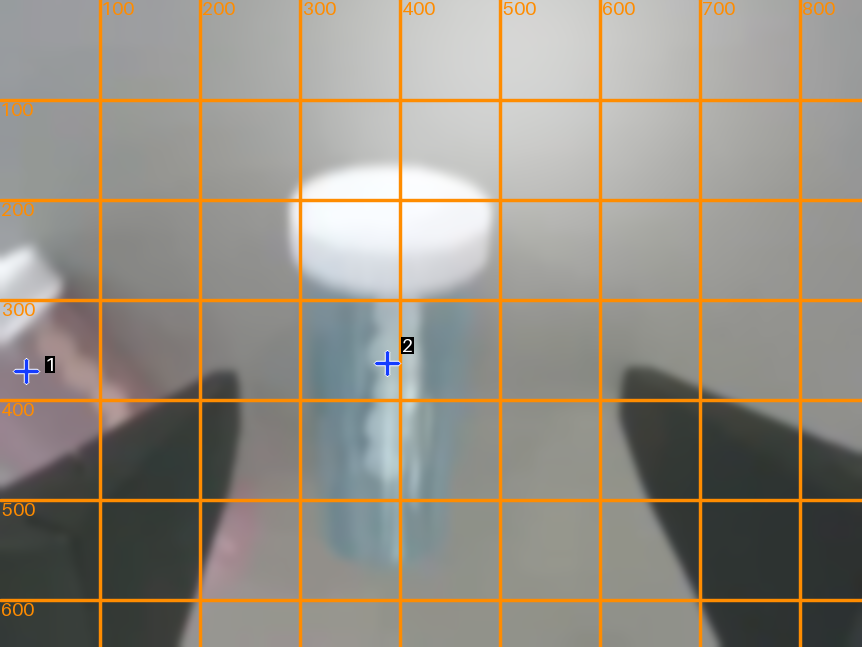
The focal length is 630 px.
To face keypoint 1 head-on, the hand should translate 0.063 meters left and 0.013 meters up.
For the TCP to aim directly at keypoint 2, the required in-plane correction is 0.010 meters left and 0.013 meters up.
